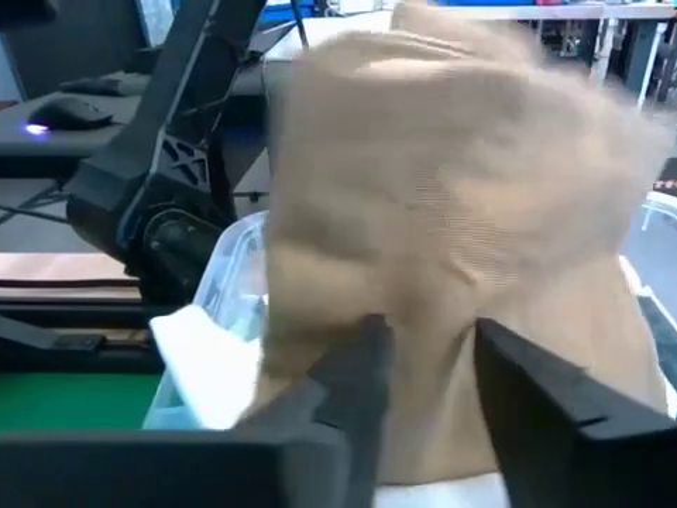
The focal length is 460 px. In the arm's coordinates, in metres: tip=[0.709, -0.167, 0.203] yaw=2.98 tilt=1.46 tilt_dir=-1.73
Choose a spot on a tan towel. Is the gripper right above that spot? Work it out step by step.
Tan towel: at (453, 184)
Where the gripper would land: (433, 334)
Offset right in the image ≈ 0.003 m
Offset up in the image ≈ 0.009 m
Image right, in the arm's axes = (cos(yaw), sin(yaw)) = (cos(2.98), sin(2.98)) = (-0.987, 0.161)
Image up, in the arm's axes = (-sin(yaw), cos(yaw)) = (-0.161, -0.987)
Move = offset right × image right + offset up × image up = 0.003 × (-0.987, 0.161) + 0.009 × (-0.161, -0.987) = (-0.004, -0.008) m
Goal = tip + move = (0.709, -0.167) + (-0.004, -0.008) = (0.705, -0.175) m
Distance to move = √((-0.004)² + (-0.008)²) = 0.009 m
Lined up (within 0.02 m)? 0.009 < 0.02, so yes
